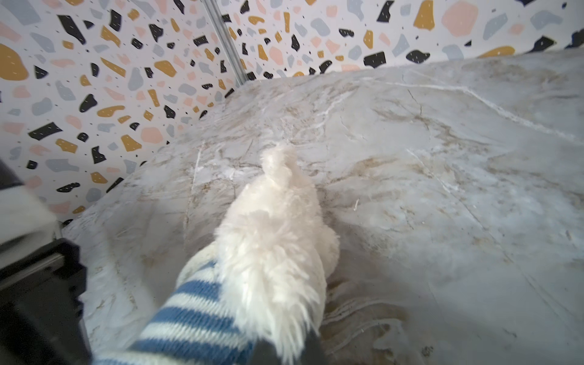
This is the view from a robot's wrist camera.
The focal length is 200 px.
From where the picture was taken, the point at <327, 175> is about 320 mm away.
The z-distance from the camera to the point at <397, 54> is 511 mm.
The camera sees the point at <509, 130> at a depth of 265 mm.
